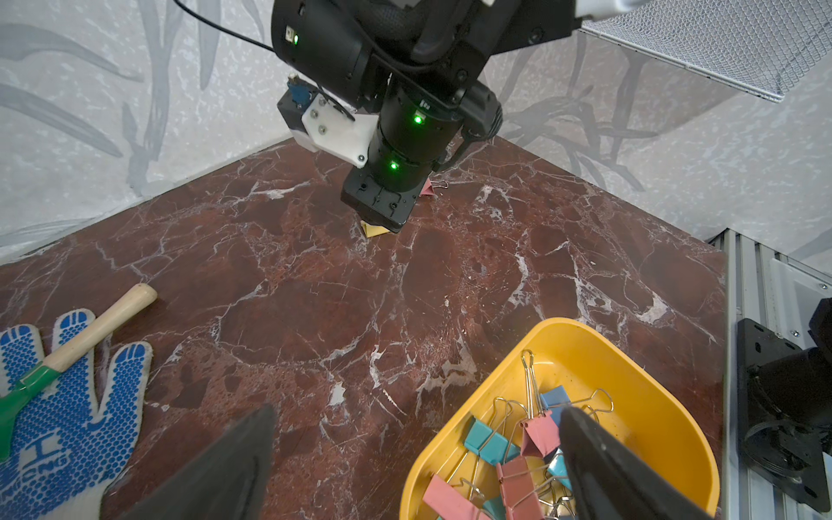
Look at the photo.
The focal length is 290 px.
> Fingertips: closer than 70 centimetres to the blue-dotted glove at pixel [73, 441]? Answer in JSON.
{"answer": true}
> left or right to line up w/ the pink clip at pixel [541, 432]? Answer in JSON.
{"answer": "right"}
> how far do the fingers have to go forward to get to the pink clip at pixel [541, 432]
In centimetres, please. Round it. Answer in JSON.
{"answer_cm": 10}
